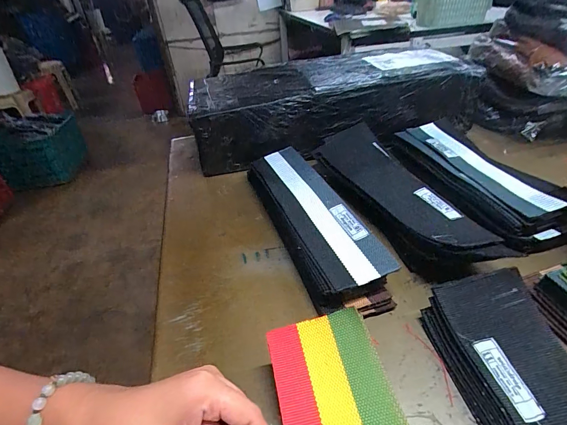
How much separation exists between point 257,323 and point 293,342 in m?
0.08

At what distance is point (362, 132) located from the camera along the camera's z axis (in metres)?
0.55

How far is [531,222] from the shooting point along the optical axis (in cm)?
36.4

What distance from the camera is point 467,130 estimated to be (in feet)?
2.11

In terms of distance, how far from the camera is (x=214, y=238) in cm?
45.5

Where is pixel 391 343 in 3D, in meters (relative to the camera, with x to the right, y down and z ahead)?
(0.103, 0.124, 0.309)

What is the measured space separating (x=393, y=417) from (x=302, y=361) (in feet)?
0.24

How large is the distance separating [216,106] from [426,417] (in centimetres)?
49.0

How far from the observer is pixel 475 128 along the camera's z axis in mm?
641

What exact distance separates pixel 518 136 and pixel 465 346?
50.6cm

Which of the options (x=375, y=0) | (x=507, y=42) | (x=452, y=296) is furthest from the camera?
(x=375, y=0)

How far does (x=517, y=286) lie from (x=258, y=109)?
415 millimetres

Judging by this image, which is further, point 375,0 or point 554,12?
point 375,0

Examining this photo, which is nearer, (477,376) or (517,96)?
(477,376)

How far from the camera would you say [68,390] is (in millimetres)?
241

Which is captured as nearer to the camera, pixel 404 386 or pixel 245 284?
pixel 404 386

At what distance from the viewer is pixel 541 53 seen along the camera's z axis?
55.1 centimetres

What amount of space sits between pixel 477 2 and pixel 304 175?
4.914 ft

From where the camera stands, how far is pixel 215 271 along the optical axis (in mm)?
402

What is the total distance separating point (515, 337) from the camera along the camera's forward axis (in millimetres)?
278

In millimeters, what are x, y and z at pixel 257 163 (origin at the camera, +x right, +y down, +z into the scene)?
(-42, -80, 530)

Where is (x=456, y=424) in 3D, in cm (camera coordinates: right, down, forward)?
(13.5, 16.6, 25.4)

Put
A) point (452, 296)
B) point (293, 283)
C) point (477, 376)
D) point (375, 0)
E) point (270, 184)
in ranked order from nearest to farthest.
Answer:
point (477, 376)
point (452, 296)
point (293, 283)
point (270, 184)
point (375, 0)
